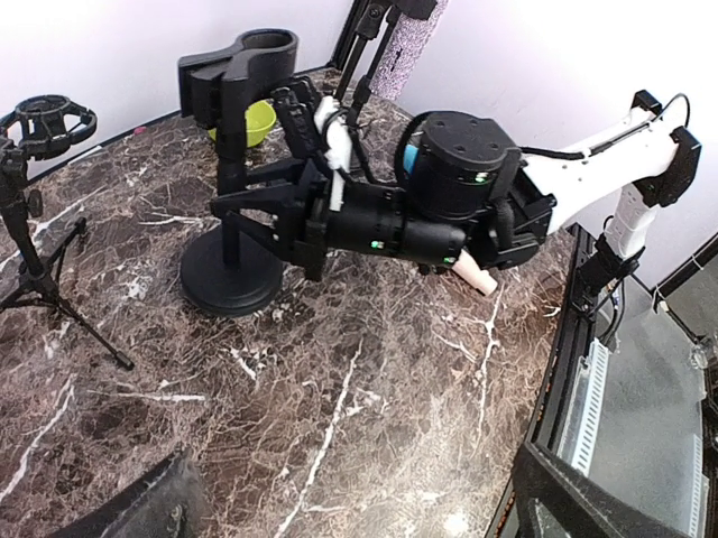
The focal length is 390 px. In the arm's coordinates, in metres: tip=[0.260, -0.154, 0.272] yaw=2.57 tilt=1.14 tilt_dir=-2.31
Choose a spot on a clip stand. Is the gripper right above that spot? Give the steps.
Clip stand: pixel (230, 277)
Going straight down, the gripper lands at: (256, 515)
Error right in the image ~ -0.054 m
Error up in the image ~ 0.216 m
Image right, in the arm's axes = (cos(yaw), sin(yaw)) = (cos(2.57), sin(2.57)) = (-0.841, 0.541)
Image up, in the arm's axes = (-sin(yaw), cos(yaw)) = (-0.541, -0.841)
Move = error right * image right + error up * image up = -0.054 * (-0.841, 0.541) + 0.216 * (-0.541, -0.841) = (-0.071, -0.211) m
New position = tip + move = (0.260, -0.154) + (-0.071, -0.211) = (0.189, -0.365) m
Distance to move = sqrt((-0.071)**2 + (-0.211)**2) = 0.223 m
Lined up (within 0.02 m)? 0.223 >= 0.02, so no
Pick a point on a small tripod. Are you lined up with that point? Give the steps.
Small tripod: pixel (40, 114)
Going straight down, the gripper lands at: (256, 515)
Error right in the image ~ -0.236 m
Error up in the image ~ 0.219 m
Image right, in the arm's axes = (cos(yaw), sin(yaw)) = (cos(2.57), sin(2.57)) = (-0.841, 0.541)
Image up, in the arm's axes = (-sin(yaw), cos(yaw)) = (-0.541, -0.841)
Move = error right * image right + error up * image up = -0.236 * (-0.841, 0.541) + 0.219 * (-0.541, -0.841) = (0.080, -0.312) m
New position = tip + move = (0.260, -0.154) + (0.080, -0.312) = (0.340, -0.466) m
Distance to move = sqrt(0.080**2 + (-0.312)**2) = 0.322 m
Lined up (within 0.02 m)? 0.322 >= 0.02, so no
